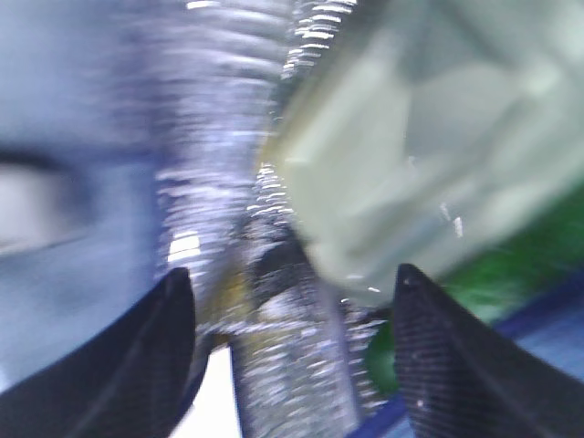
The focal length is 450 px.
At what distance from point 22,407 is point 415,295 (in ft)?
0.246

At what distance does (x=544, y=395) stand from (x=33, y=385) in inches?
2.97

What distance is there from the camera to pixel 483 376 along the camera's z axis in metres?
0.071

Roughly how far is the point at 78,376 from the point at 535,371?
2.84 inches

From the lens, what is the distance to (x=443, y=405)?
0.084m

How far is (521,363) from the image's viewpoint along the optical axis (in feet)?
0.247

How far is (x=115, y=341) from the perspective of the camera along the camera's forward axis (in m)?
0.081

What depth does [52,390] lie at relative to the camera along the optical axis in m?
0.066

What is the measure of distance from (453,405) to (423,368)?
1.5cm

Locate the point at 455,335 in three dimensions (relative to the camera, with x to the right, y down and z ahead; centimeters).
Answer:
(3.0, 2.5, 8.4)

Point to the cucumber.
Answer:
(520, 260)

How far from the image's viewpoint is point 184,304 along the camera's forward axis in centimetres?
11.0

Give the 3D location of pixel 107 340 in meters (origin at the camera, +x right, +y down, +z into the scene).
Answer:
(-0.034, 0.025, 0.082)

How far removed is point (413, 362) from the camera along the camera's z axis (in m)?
0.101

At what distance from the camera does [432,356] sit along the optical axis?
9.0 cm
